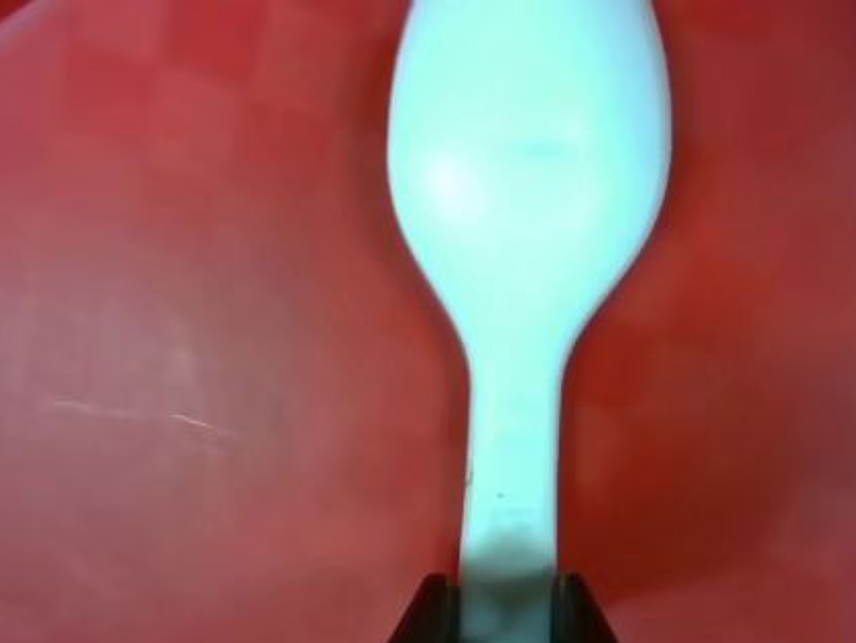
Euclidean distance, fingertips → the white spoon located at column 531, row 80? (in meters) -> Roughly 0.070 meters.
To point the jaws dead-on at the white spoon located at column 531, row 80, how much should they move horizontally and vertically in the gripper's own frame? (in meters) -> Right: 0.003 meters and up: 0.069 meters.
